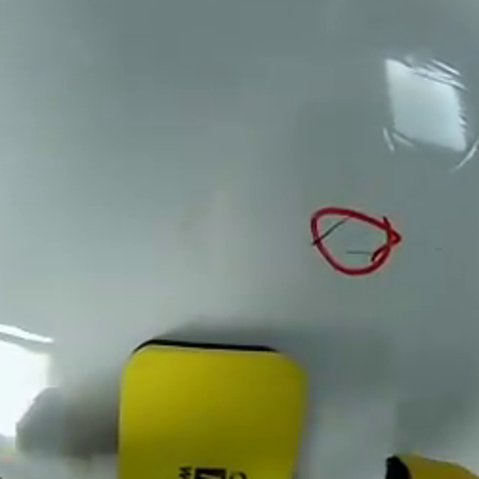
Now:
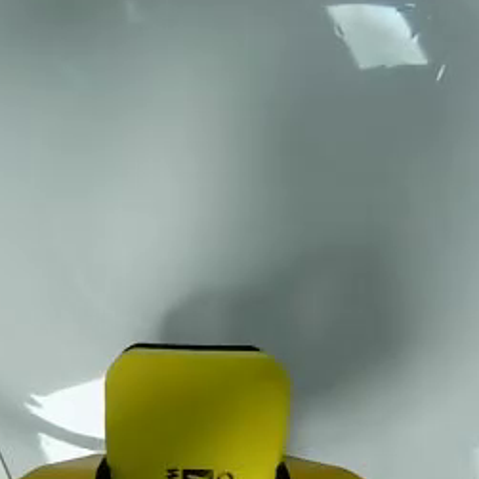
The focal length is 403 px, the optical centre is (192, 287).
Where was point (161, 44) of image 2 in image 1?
out of view
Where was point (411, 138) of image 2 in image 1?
[34, 97]
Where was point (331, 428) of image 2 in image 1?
out of view
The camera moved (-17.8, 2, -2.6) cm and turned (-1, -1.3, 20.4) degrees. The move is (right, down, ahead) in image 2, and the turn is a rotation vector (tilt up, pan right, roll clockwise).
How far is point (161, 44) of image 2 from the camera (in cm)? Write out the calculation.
Same point in image 1: out of view, so can't triangulate
Estimated depth ≈ 16.0 cm
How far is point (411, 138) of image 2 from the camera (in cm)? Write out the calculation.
Same point in image 1: (34, 97)
Lens distortion: too large to triangulate
Estimated depth ≈ 15.7 cm
